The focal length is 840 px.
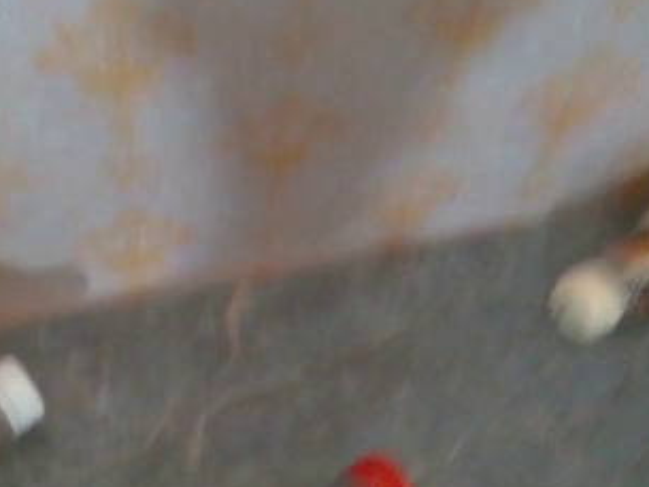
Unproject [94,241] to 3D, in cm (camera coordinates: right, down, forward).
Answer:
(-11.0, -0.1, 39.0)

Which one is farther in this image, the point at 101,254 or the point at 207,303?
the point at 207,303

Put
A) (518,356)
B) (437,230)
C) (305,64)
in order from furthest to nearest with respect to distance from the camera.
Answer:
(437,230)
(518,356)
(305,64)

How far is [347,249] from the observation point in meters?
0.460

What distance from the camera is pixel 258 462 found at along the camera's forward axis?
388mm

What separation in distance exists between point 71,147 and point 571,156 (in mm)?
259

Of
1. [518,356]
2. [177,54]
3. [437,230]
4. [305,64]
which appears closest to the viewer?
[177,54]

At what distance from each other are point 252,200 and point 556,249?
18.0 centimetres

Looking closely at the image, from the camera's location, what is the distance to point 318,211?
0.426m

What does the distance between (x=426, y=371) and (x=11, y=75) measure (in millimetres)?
245

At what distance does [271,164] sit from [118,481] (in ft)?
0.528

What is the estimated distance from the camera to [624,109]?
0.436 m

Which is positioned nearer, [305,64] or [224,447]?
[305,64]

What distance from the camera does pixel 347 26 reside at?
0.331 metres

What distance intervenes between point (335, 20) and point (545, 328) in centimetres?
21.0

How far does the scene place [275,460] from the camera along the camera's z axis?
1.278 ft

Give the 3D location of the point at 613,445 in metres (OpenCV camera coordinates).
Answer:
(0.134, 0.096, 0.420)

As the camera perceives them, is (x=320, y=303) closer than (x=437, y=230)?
Yes

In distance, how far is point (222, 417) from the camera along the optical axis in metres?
0.397

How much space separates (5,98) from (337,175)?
16.5 cm

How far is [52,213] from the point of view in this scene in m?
0.364

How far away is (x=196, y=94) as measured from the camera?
13.19 inches

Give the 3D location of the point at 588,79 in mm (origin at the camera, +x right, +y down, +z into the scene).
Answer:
(119, -75, 407)
